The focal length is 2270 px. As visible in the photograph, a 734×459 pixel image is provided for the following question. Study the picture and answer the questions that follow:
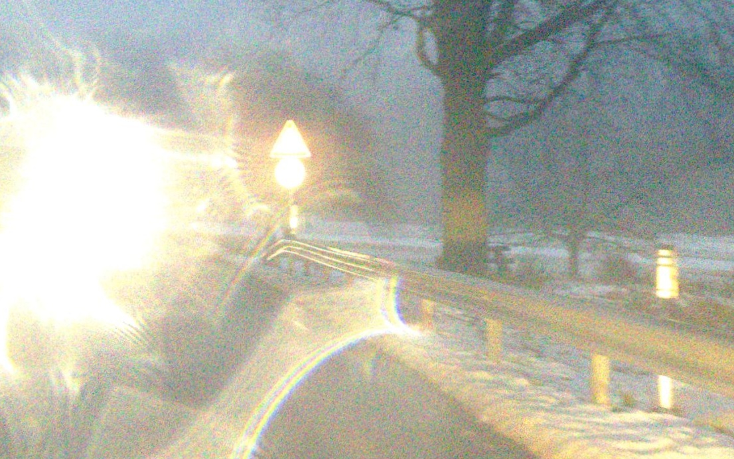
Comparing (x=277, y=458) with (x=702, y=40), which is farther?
(x=702, y=40)

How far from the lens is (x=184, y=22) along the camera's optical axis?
45.6 metres

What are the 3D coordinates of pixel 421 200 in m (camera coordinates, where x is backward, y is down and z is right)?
(-45.77, -0.56, 1.11)

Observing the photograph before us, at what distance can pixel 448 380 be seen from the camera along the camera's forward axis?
17.4 m

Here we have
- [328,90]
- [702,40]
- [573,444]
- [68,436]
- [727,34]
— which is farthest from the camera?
[328,90]

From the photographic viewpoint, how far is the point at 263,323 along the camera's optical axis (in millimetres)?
45891

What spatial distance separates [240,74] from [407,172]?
3890mm

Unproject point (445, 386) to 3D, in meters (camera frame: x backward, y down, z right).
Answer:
(-16.72, 1.14, 0.58)

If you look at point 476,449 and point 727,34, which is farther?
point 727,34

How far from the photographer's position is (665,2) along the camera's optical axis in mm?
27414

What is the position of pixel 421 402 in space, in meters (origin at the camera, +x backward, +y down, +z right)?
(-15.70, 1.18, 0.37)

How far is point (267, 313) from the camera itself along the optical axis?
45.9 m

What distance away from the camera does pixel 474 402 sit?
50.6 feet

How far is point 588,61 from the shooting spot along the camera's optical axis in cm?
2588

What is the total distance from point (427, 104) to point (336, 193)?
256cm

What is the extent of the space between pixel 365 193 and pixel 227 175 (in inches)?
111

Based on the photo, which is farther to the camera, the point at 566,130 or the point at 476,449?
the point at 566,130

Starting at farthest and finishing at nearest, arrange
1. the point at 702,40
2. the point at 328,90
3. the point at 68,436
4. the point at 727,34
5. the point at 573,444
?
the point at 328,90 → the point at 727,34 → the point at 702,40 → the point at 68,436 → the point at 573,444

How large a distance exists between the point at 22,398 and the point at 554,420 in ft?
13.3

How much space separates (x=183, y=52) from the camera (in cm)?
4568

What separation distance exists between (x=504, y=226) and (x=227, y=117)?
17.2 m

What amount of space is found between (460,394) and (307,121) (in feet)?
97.9

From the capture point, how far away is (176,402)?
51.1ft
